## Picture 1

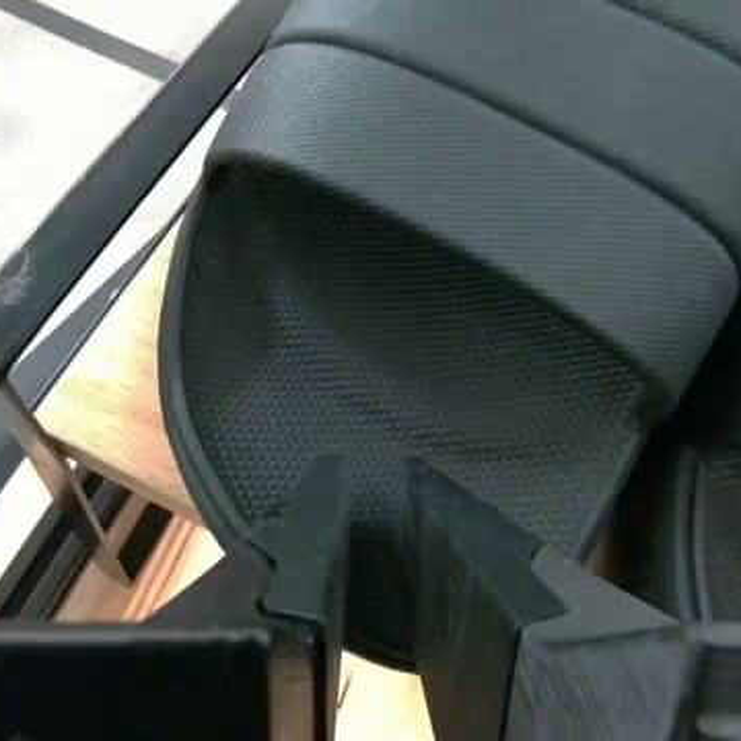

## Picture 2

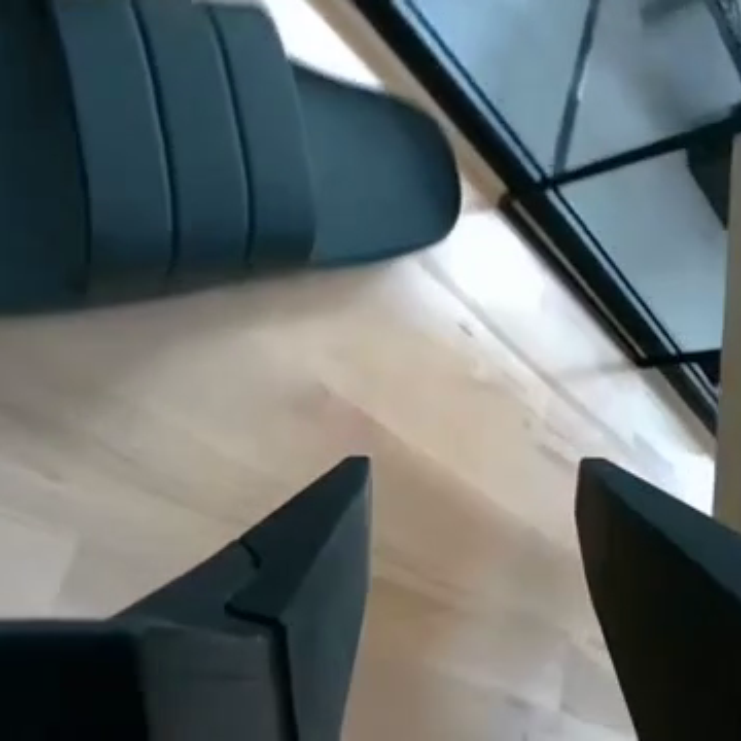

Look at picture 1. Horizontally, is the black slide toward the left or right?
right
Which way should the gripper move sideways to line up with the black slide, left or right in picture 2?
left
